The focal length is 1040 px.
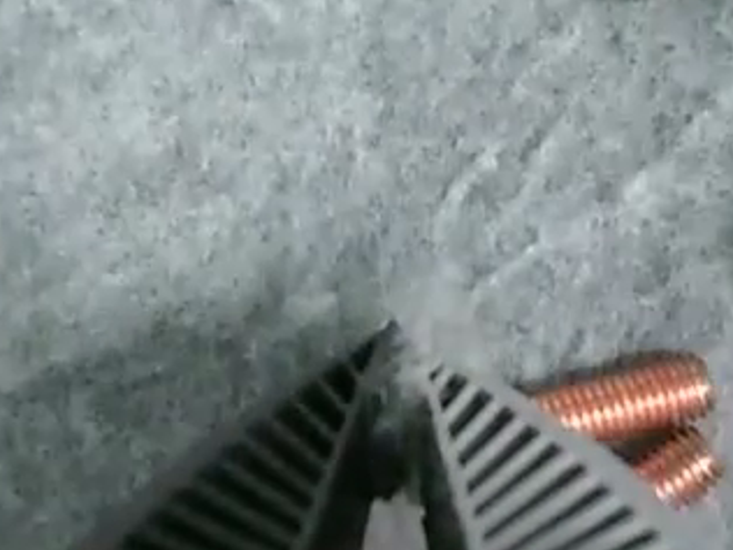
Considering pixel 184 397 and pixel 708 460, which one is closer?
pixel 708 460

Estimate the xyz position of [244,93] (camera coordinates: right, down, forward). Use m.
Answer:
(-0.019, -0.029, 0.165)

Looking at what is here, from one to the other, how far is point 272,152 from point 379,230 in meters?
0.021

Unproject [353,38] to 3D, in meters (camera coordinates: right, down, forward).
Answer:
(-0.002, -0.037, 0.163)

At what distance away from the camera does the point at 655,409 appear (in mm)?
139

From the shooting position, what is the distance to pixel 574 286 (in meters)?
0.150

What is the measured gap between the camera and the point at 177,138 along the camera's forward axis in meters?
0.167

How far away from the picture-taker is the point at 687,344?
145mm

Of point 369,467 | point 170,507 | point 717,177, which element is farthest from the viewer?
point 717,177

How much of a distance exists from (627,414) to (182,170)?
0.077 meters

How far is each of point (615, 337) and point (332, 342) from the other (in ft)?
0.136

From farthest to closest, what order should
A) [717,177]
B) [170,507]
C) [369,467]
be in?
[717,177], [369,467], [170,507]

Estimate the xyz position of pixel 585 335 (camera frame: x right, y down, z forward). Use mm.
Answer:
(31, 9, 149)

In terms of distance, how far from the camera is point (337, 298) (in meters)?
0.158

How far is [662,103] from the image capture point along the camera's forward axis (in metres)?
0.151

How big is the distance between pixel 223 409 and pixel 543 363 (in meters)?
0.048

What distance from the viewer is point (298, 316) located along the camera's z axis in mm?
159

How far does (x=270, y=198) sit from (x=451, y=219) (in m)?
0.028

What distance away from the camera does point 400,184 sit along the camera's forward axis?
158mm

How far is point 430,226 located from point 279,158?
26 mm

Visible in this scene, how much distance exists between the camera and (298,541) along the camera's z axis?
99mm

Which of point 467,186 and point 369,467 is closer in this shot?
point 369,467

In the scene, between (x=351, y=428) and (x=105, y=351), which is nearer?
(x=351, y=428)
